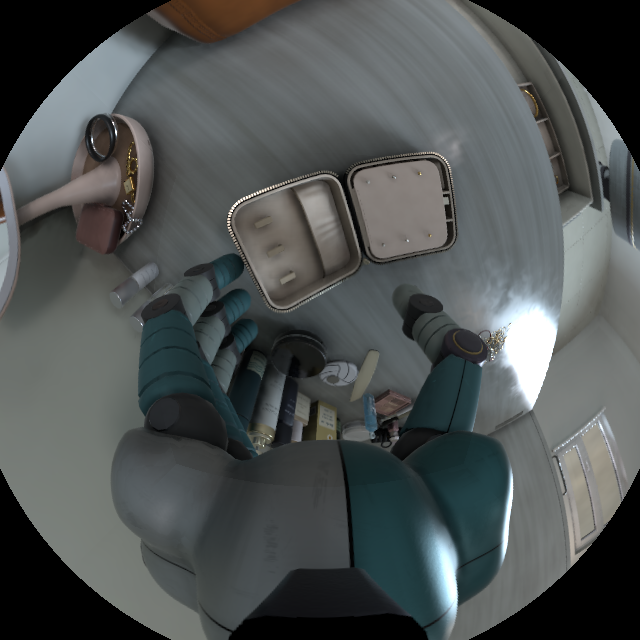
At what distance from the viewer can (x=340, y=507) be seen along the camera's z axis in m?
0.025

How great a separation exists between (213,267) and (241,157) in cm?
12.1

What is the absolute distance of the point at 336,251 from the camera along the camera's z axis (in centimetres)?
18.9

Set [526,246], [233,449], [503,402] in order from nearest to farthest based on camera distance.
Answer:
[233,449]
[526,246]
[503,402]

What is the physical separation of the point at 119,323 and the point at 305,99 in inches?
13.43

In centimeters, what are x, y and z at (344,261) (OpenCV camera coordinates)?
(2.4, -5.7, 20.2)

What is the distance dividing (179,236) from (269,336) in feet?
0.607

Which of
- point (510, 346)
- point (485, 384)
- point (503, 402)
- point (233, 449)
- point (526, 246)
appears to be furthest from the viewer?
point (503, 402)

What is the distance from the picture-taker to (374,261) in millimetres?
196

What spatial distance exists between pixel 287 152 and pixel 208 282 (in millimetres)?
142

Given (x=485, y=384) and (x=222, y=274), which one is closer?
(x=222, y=274)

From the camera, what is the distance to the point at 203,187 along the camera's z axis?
0.175 m

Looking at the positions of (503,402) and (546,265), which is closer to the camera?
(546,265)

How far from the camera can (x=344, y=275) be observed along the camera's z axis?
0.192 metres

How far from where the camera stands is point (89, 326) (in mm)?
154

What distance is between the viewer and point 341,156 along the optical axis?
6.21 inches

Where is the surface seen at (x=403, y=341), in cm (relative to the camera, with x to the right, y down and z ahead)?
(12.1, 3.1, 29.2)

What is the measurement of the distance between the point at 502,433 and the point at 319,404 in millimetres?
812

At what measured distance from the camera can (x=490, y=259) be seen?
203 mm

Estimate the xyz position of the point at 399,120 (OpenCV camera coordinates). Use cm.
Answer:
(7.5, -18.9, 12.8)

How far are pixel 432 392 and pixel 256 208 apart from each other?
175 millimetres

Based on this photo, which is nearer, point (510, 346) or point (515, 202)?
point (515, 202)

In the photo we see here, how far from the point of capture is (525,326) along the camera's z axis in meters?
0.261
